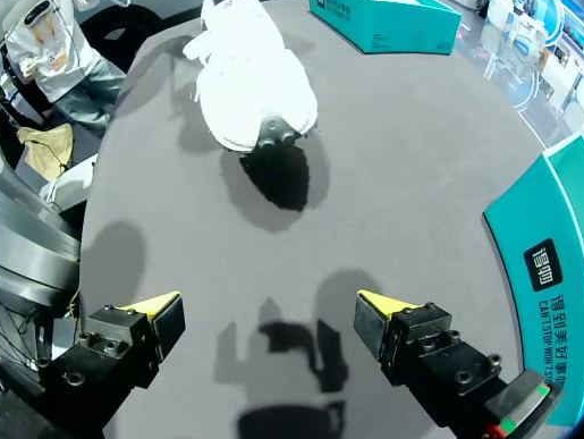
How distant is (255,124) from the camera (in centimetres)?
15.9

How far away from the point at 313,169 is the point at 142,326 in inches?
10.87

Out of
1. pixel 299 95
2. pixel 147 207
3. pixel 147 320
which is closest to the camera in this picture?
pixel 147 320

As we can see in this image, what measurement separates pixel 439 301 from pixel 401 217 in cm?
11.3

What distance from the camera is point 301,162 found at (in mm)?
316

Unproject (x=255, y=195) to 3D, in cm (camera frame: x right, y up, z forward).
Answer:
(-4.6, 3.0, 30.0)

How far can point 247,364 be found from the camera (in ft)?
0.716

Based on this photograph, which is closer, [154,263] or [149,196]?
[154,263]

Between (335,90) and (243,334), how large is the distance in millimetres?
399

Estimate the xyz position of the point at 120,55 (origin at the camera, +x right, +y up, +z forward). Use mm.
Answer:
(-1724, 1703, 1561)

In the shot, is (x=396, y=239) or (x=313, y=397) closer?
(x=313, y=397)

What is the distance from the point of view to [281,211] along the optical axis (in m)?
0.288

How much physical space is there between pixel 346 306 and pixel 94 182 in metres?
0.468

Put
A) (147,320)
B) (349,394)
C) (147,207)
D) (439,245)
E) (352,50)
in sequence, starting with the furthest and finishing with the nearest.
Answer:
1. (352,50)
2. (147,207)
3. (439,245)
4. (349,394)
5. (147,320)

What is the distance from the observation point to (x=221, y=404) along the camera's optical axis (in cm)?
19.8

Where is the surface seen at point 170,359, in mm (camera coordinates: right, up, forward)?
(-136, -165, 220)

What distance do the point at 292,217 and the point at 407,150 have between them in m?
0.199

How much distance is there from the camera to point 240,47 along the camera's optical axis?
17.2 centimetres

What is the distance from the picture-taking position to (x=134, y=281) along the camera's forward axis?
26.0 centimetres

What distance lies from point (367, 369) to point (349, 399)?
0.128 feet

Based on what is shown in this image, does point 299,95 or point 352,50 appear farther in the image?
point 352,50

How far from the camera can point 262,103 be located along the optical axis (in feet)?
0.520

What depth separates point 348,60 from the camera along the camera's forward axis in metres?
0.418
